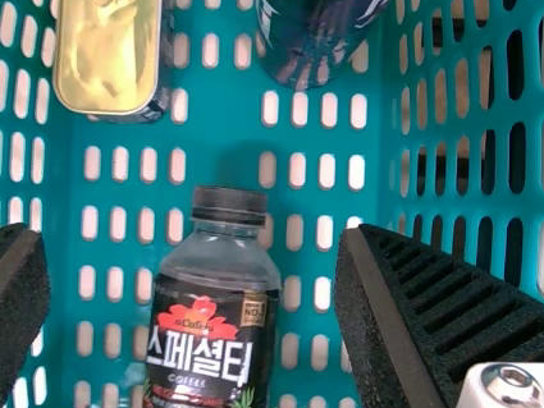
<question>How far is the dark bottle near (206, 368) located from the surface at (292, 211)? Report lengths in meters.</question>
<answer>About 0.111 m, straight-line.</answer>
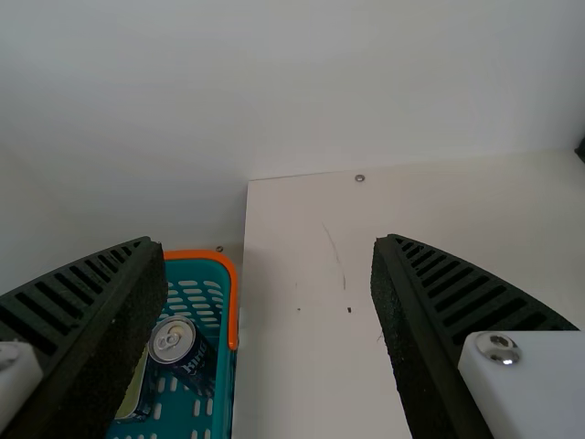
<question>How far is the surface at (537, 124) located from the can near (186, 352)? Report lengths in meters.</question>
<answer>About 0.535 m, straight-line.</answer>
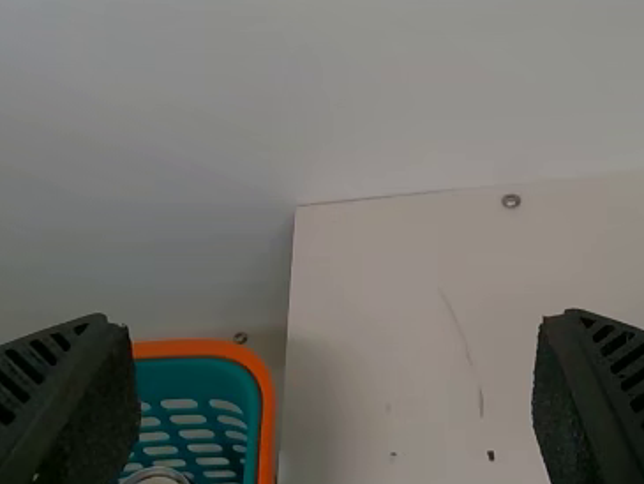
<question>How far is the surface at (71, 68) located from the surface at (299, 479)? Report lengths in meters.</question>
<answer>About 0.306 m, straight-line.</answer>
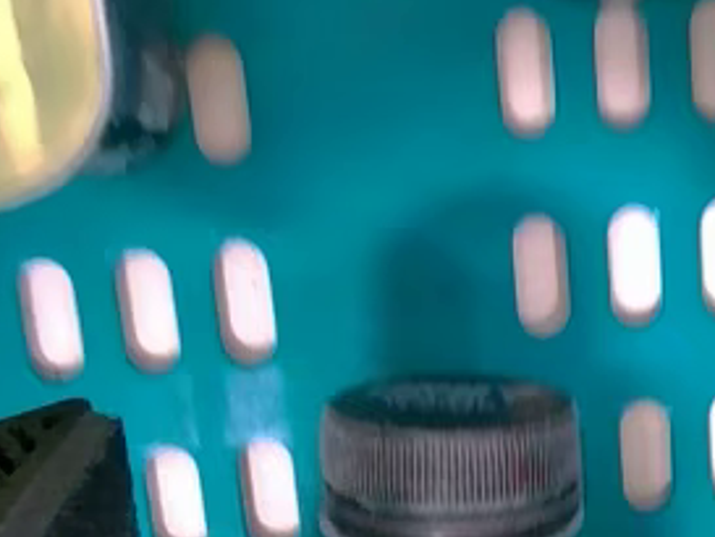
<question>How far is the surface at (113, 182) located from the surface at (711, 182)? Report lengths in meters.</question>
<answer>About 0.111 m, straight-line.</answer>
